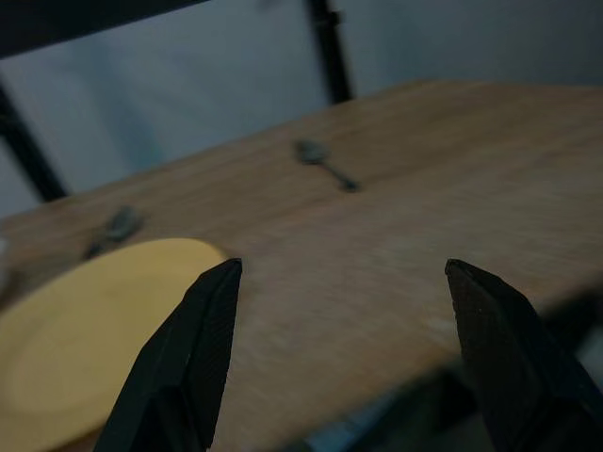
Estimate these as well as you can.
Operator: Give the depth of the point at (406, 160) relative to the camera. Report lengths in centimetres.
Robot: Approximately 41.0 cm.
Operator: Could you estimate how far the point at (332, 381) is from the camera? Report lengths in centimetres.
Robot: Approximately 18.6 cm.
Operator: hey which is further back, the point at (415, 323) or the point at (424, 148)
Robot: The point at (424, 148).
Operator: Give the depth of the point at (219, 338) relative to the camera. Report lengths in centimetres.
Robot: Approximately 8.5 cm.
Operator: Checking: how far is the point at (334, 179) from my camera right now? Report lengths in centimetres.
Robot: Approximately 41.7 cm.
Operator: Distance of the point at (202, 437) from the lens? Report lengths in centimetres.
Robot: Approximately 7.3 cm.
